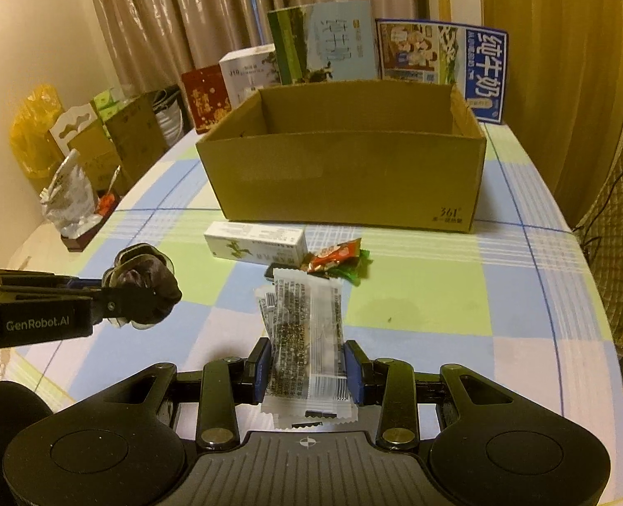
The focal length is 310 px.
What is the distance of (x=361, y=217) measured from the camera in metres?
0.38

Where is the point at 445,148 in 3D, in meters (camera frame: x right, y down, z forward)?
(0.136, -0.108, 0.282)

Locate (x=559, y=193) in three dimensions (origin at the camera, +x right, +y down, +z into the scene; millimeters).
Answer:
(779, -203, 730)

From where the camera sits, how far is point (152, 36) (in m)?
1.30

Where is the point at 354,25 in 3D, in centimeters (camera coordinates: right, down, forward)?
(8.5, -45.1, 48.4)

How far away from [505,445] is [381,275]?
0.946ft

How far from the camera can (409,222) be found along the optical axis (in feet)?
1.21

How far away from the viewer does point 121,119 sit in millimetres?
1065

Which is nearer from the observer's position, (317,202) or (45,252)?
(317,202)

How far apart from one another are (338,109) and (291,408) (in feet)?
1.59

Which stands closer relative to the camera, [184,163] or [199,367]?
[199,367]

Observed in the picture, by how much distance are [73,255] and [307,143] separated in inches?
44.60

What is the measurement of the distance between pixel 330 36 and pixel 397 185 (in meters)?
0.41

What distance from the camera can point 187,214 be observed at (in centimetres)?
47.5

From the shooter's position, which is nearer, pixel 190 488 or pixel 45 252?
pixel 190 488

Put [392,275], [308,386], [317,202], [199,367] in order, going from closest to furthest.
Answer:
[308,386]
[199,367]
[392,275]
[317,202]

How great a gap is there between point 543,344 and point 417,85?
0.41 metres

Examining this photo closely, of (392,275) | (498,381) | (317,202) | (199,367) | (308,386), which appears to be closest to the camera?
(308,386)

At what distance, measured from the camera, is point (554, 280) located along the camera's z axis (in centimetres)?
28.2

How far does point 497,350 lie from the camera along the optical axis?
0.797ft

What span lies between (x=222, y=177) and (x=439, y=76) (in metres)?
0.51

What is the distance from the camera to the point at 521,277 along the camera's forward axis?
295 millimetres

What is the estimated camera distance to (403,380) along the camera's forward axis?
0.261 feet
